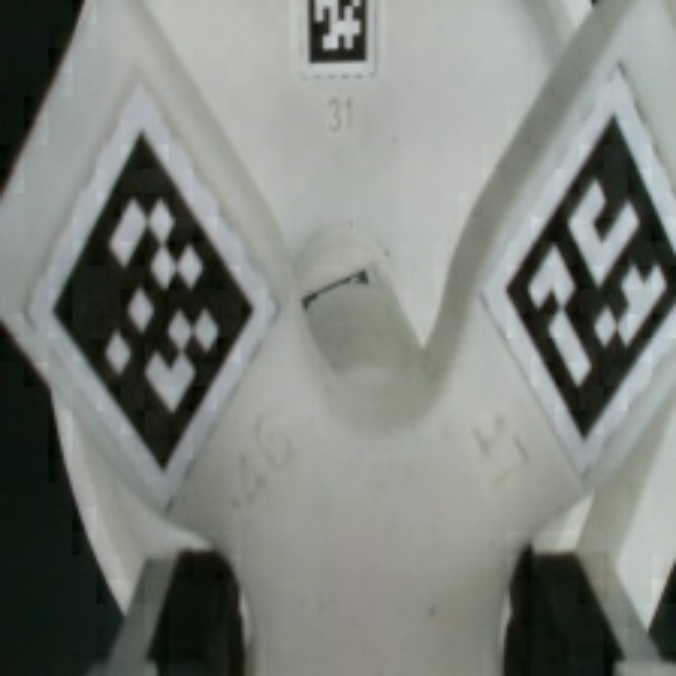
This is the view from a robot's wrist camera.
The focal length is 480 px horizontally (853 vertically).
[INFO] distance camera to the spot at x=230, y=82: 6.7 inches.
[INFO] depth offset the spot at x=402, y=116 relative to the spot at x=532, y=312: 4.6 inches.
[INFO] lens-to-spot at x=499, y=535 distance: 2.5 inches.
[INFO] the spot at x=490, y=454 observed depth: 2.4 inches.
